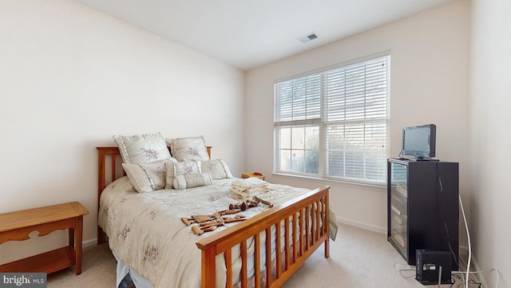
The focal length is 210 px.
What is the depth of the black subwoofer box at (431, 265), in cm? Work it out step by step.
Endpoints: (415, 266), (452, 266)
True size: about 30.1 cm
Size in pixels = 452 - 415 = 37 px
Depth = focal length * true size / size in pixels = 210 * 30.1 / 37 = 170.8 cm
